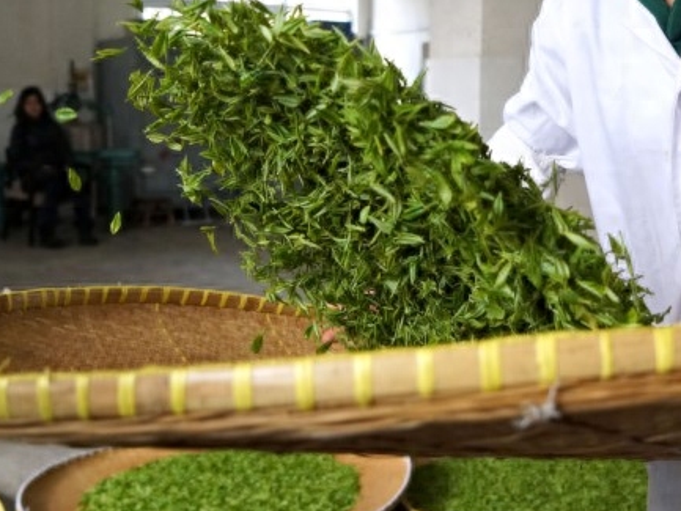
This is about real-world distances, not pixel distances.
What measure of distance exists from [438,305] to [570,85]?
0.44 m

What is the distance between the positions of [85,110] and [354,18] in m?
3.82

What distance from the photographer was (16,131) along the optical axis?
9303mm

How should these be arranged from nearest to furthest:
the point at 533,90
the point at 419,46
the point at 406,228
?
1. the point at 406,228
2. the point at 533,90
3. the point at 419,46

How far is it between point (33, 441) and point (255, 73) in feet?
2.11

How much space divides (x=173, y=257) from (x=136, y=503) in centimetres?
551

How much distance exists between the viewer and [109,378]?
2.58 feet

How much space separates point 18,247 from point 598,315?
8.71 meters

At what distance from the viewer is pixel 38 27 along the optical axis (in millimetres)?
11056

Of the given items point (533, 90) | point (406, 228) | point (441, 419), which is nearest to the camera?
point (441, 419)

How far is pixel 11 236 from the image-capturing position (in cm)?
1010

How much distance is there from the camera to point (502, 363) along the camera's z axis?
2.30 feet

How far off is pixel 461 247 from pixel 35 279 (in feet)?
22.6

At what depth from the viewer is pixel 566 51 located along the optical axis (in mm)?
1485

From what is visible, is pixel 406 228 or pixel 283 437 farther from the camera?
pixel 406 228

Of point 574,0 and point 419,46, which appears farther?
point 419,46

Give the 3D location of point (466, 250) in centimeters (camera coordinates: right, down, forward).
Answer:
(15, -1, 124)

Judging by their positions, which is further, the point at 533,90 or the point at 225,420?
the point at 533,90

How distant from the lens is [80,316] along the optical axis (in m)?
1.62

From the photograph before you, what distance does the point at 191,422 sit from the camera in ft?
2.56

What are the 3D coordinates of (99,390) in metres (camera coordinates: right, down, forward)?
(-0.17, 0.10, 0.78)

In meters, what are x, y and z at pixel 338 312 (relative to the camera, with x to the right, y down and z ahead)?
(0.00, 0.08, 1.45)

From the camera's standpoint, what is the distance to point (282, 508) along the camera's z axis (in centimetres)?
318
